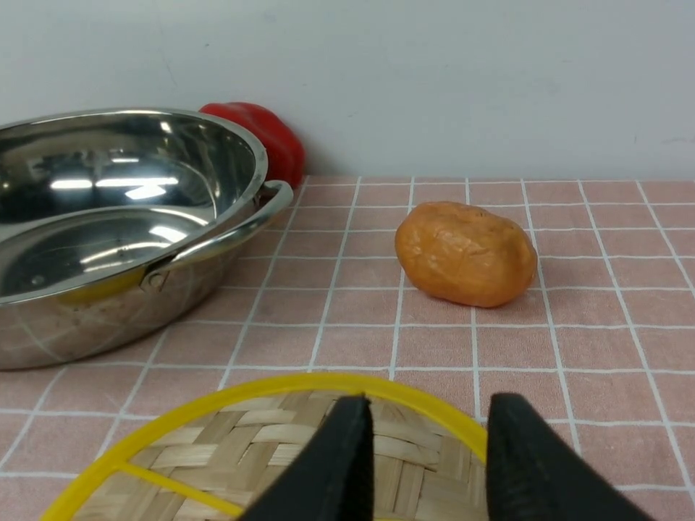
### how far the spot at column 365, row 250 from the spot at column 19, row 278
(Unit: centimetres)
Straight line: 25.0 cm.

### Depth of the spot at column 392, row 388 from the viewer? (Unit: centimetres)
The spot at column 392, row 388 sits about 35.0 cm away.

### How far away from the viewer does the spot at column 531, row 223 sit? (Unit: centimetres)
Roughly 50.6 cm.

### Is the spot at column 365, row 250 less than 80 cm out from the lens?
yep

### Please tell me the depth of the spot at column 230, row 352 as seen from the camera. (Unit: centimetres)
Maybe 41.4 cm.

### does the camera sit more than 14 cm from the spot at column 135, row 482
yep

